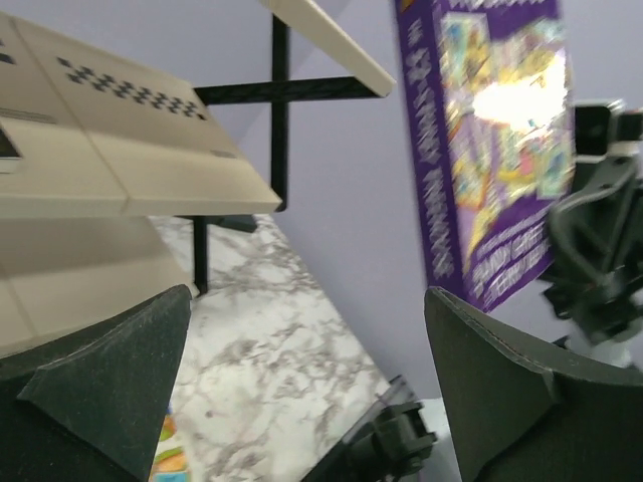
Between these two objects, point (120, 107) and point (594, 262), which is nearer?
point (594, 262)

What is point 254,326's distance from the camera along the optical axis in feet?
2.252

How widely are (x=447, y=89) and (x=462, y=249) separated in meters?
0.070

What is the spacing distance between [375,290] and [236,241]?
0.336 metres

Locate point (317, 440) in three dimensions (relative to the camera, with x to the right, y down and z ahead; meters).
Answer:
(-0.011, 0.305, 0.615)

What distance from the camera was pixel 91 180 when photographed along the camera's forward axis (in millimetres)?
303

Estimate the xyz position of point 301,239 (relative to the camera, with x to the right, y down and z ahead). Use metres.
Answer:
(-0.058, -0.016, 0.997)

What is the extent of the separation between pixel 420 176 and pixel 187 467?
40.3 centimetres

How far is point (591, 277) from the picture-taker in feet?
0.816

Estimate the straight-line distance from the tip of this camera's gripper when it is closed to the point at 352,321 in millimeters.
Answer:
818

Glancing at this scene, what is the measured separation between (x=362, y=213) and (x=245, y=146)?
394 mm

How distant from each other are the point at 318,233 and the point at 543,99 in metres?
0.773

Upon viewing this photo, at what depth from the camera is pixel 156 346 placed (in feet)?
0.389

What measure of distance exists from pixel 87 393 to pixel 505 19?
232 mm

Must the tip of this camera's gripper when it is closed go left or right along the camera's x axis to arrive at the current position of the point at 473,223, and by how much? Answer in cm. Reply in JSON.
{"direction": "right", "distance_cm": 7.5}

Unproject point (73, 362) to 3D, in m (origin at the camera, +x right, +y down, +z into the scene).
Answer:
(-0.051, 0.024, 0.080)

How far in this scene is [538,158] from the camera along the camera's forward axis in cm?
21.6

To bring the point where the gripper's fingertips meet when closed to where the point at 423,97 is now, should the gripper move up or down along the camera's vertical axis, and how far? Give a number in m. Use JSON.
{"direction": "up", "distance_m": 0.084}

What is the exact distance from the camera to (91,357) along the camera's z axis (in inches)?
3.38

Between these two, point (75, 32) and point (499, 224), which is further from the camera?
point (75, 32)

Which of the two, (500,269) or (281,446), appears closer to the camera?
(500,269)

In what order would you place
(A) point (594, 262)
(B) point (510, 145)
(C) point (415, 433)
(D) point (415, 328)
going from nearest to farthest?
1. (B) point (510, 145)
2. (A) point (594, 262)
3. (C) point (415, 433)
4. (D) point (415, 328)

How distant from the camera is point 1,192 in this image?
23.9cm

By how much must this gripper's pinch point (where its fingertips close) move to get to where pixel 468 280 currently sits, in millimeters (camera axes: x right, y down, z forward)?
(71, -3, 27)

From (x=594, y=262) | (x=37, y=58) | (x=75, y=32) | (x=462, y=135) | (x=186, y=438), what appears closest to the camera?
(x=462, y=135)

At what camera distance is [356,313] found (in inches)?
37.09

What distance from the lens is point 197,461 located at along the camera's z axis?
459mm
